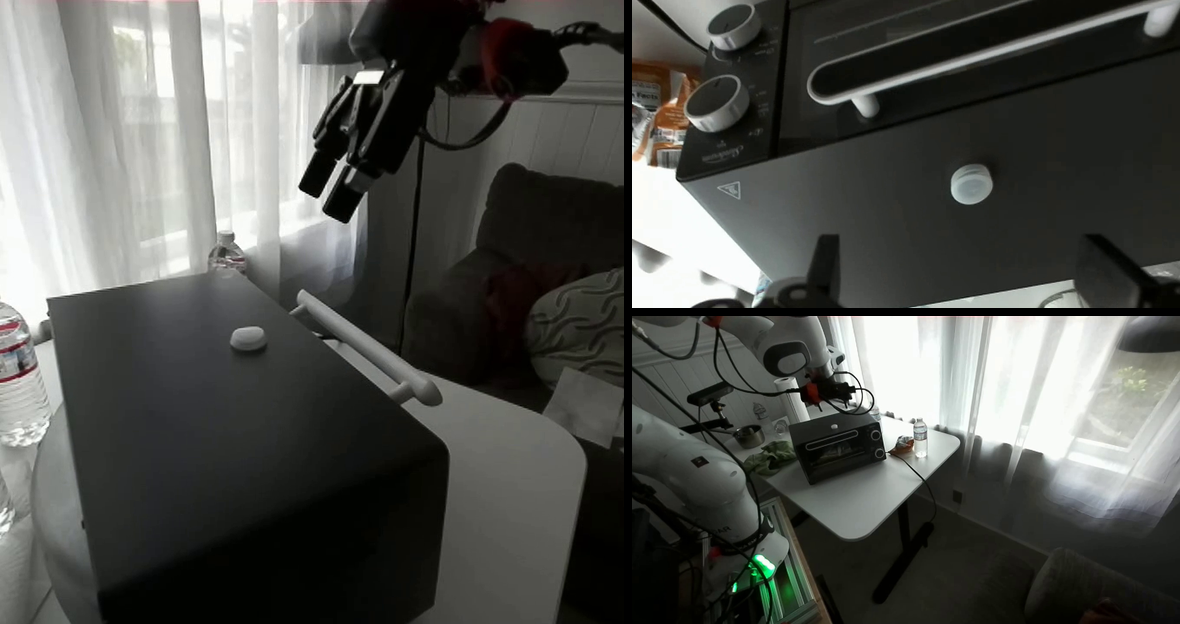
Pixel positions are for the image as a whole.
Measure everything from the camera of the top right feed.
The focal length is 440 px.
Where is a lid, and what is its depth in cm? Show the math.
Location: (972, 185)
Opposite edges: (950, 189), (991, 179)
Size in the image = √((991 - 950)² + (189 - 179)²) = 42 px
Actual size ≈ 2.6 cm
Depth = focal length × actual size / size in the image = 440 × 2.6 / 42 = 27.2 cm
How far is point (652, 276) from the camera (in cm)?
69.8
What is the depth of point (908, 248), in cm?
33.6
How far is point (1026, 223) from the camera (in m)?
0.317
